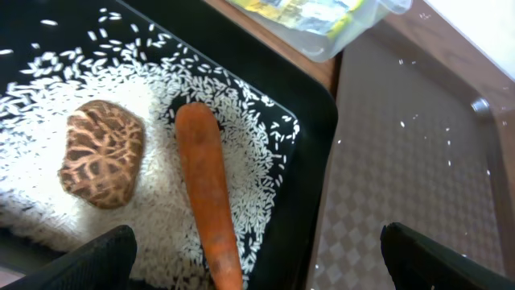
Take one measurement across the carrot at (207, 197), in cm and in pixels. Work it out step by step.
True size ≈ 2.4 cm
Edges: (190, 201), (228, 194)
Apparent size = √((228 − 190)² + (201 − 194)²) = 39 px
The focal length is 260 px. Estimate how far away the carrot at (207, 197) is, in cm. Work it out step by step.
Depth = focal length × true size ÷ apparent size = 260 × 2.4 ÷ 39 = 16.0 cm
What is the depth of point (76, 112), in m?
0.149
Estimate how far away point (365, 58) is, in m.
0.326
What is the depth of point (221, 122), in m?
0.210
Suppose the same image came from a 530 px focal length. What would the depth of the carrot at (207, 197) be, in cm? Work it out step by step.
Depth = focal length × true size ÷ apparent size = 530 × 2.4 ÷ 39 = 32.6 cm
